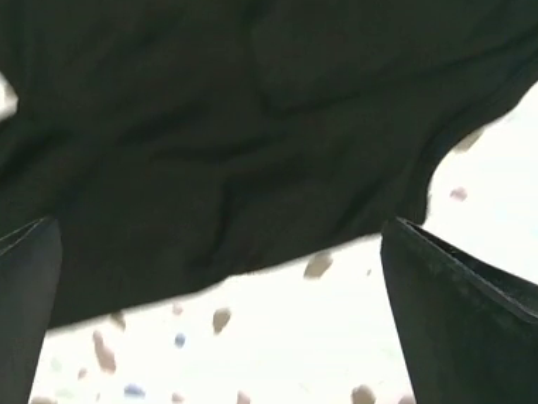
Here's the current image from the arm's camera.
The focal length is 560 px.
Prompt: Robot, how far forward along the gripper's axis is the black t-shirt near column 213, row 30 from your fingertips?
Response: 0.186 metres

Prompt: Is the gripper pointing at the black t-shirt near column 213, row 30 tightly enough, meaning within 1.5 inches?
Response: nope

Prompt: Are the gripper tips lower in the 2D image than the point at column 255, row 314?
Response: nope

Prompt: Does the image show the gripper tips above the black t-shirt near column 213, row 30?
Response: nope

